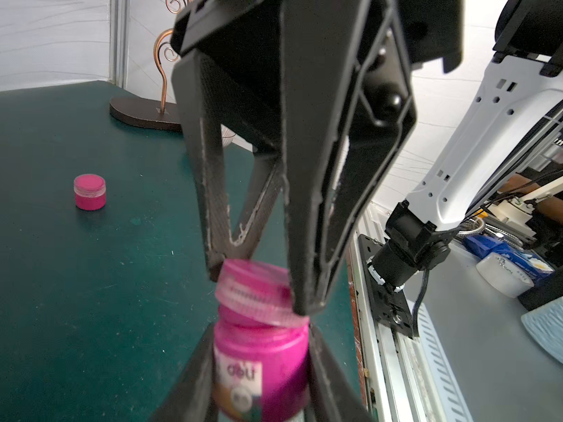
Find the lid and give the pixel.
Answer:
[254,294]

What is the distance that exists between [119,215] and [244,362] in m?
0.322

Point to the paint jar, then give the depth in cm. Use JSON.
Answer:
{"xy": [259, 359], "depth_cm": 6.9}

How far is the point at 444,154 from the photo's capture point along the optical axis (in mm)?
340

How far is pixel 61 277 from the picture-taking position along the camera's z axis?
225 mm

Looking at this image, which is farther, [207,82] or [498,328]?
[498,328]

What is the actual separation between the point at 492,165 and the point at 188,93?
0.367m

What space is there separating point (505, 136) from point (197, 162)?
14.06 inches

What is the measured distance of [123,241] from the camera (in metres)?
0.284

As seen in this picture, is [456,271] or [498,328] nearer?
[498,328]

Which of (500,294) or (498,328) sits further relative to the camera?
(500,294)

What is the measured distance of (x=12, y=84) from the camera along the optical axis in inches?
16.14

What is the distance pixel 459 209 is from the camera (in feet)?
1.131

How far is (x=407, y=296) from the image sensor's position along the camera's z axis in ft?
1.446

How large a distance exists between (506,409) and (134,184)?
0.618 meters

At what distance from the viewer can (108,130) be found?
43.8 cm

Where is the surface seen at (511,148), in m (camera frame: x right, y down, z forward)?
(0.268, -0.069, 0.296)

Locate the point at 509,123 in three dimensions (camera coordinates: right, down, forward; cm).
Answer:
(25.3, -9.2, 28.0)

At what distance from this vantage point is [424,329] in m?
0.399
